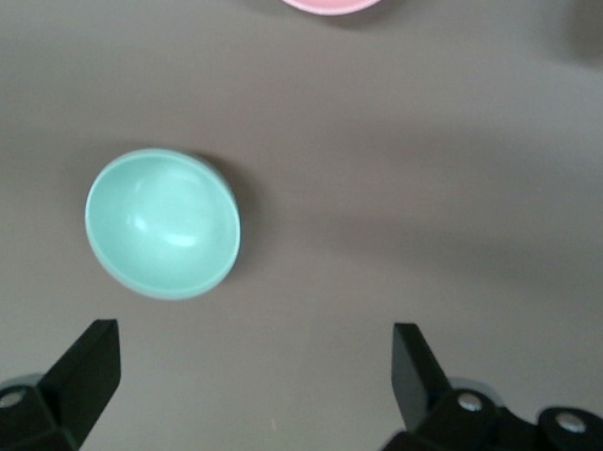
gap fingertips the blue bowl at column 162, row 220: 30.7 cm.
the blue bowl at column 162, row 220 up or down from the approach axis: Down.
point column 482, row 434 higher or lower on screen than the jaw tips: Lower.
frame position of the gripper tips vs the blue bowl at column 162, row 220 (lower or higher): Lower.
